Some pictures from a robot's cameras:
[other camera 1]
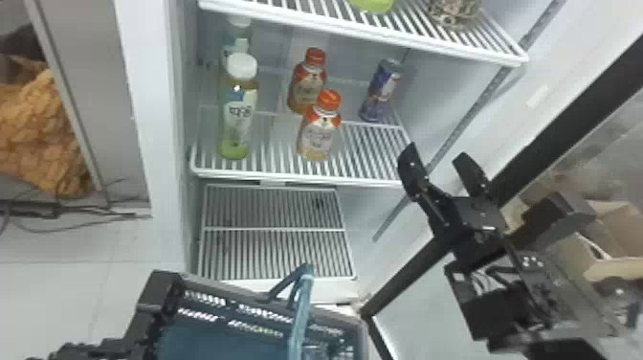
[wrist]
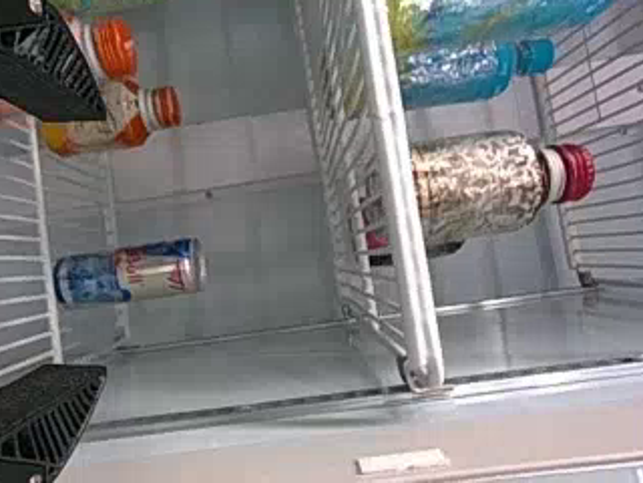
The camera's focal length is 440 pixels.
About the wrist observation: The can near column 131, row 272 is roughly 5 cm across.
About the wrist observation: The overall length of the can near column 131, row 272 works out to 13 cm.
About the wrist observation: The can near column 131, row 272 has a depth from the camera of 39 cm.
